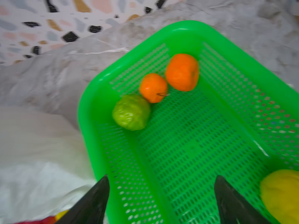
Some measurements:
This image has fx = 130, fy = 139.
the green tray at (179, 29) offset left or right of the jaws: 3.5 cm to the right
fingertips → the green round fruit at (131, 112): 15.0 cm
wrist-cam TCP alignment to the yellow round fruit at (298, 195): 15.5 cm to the right, 5.6 cm down
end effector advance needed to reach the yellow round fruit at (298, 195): 2.3 cm
